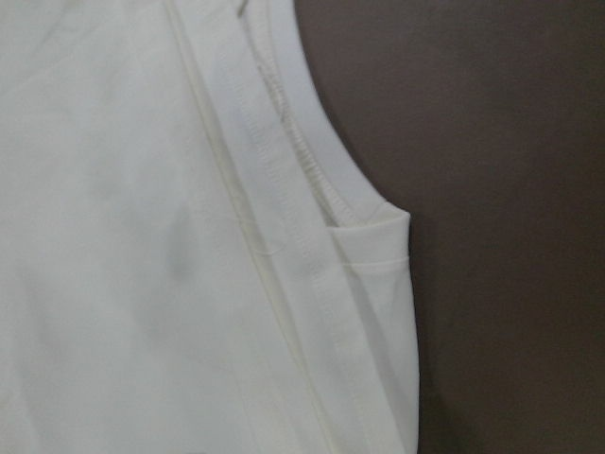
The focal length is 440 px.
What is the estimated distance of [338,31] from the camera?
0.25 meters

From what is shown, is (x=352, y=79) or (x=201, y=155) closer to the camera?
(x=352, y=79)

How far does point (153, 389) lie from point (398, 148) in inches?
8.27

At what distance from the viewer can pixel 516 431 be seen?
0.701ft

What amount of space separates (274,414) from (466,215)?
0.15 meters

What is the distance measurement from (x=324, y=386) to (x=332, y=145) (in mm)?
135

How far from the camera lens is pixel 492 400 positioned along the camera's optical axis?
218mm

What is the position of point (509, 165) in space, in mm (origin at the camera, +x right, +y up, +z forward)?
(104, 30, 219)

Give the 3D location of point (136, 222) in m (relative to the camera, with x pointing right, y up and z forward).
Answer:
(-0.109, 0.002, 0.286)

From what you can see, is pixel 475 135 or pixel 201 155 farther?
pixel 201 155

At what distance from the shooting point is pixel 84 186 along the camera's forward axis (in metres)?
0.30

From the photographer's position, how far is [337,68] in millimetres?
247

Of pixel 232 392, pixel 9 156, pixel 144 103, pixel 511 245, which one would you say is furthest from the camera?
pixel 9 156

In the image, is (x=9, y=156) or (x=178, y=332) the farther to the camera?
(x=9, y=156)

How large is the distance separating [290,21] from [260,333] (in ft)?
0.60

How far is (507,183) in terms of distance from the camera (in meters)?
0.22

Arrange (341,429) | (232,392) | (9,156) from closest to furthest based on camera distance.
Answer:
(341,429)
(232,392)
(9,156)

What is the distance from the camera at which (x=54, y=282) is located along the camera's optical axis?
306 mm

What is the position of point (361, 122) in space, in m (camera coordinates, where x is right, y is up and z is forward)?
(0.032, 0.057, 0.242)

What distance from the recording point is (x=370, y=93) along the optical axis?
0.24m

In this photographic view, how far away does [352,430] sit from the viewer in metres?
0.24

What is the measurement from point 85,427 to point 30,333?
7.8 centimetres

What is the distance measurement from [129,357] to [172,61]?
0.635ft
